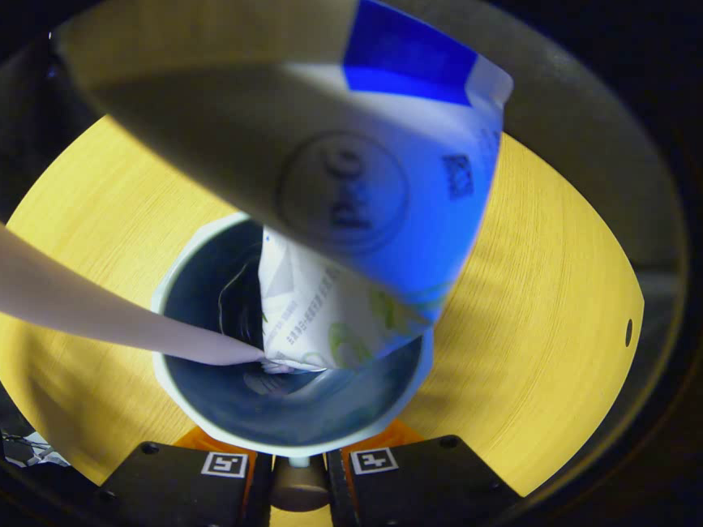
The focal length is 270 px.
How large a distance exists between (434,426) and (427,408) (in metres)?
0.02

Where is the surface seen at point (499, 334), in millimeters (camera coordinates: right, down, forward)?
(123, 61, 178)

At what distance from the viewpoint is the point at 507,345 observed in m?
0.18

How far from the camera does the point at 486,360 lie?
0.17 m

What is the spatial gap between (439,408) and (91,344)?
28.2 cm

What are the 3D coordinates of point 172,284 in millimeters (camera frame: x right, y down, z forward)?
(-50, 7, 61)

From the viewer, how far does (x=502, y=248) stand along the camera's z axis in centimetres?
20.6

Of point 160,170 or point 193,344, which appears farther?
point 160,170

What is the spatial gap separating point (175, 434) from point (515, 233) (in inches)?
13.58

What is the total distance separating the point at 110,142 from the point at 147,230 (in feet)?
0.68

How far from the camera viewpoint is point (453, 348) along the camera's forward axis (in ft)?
0.56

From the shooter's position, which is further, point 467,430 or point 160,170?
point 160,170

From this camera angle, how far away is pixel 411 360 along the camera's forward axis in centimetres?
6.8

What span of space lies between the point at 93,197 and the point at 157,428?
266 mm

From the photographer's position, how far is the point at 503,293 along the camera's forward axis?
0.19 metres

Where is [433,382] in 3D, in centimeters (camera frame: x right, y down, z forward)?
(6.2, 9.2, 15.9)

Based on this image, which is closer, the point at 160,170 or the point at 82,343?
the point at 82,343

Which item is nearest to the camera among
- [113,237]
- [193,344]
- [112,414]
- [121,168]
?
[193,344]

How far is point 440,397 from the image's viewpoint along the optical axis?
0.511 ft

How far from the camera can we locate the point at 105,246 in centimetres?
15.0

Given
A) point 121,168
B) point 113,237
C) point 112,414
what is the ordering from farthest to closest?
1. point 121,168
2. point 113,237
3. point 112,414

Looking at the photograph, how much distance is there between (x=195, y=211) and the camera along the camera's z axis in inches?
6.88
